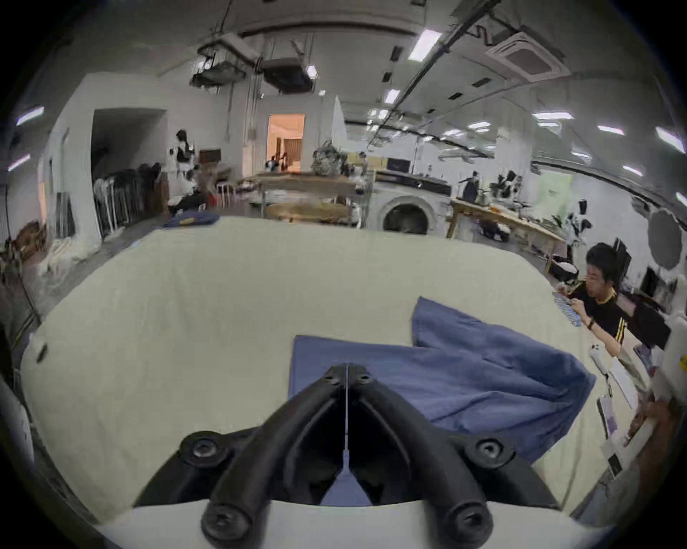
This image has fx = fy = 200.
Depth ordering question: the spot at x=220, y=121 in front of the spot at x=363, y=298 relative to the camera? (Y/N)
N

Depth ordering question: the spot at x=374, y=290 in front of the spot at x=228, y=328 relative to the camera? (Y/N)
N

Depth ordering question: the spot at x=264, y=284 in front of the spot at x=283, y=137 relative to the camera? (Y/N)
Y

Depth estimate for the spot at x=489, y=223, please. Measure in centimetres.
I'd say 351.8 centimetres.

